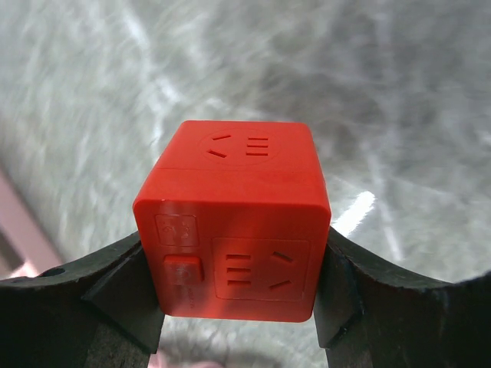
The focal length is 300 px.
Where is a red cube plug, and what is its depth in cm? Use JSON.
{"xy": [231, 207], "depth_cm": 8.6}
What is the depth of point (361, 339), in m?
0.070
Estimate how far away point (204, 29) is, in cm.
17.8
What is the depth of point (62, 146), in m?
0.247
